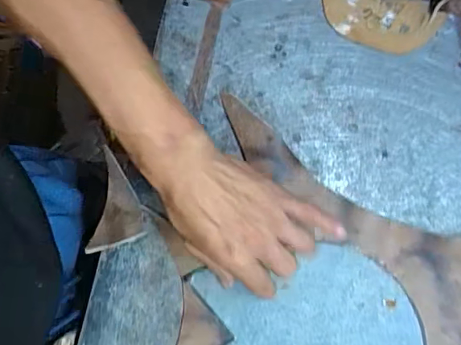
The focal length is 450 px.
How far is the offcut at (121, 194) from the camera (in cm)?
41.8
